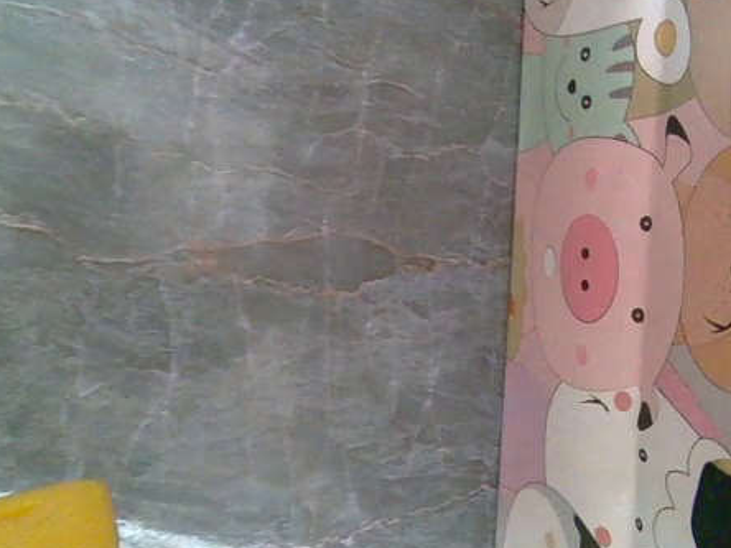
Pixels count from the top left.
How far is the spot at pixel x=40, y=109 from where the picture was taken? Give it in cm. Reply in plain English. The spot at pixel x=40, y=109 appears at a camera distance of 15.0 cm.
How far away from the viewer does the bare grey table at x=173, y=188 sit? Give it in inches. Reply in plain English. Along the camera's viewing axis, the bare grey table at x=173, y=188 is 6.5 in out.
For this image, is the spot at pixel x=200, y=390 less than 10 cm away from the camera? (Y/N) N
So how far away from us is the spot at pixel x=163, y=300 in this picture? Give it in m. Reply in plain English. The camera sees the spot at pixel x=163, y=300 at a depth of 0.167 m.
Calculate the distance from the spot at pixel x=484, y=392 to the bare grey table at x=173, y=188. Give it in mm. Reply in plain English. The distance of the spot at pixel x=484, y=392 from the bare grey table at x=173, y=188 is about 116 mm.
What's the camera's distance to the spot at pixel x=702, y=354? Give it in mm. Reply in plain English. The z-distance from the camera to the spot at pixel x=702, y=354 is 141 mm.
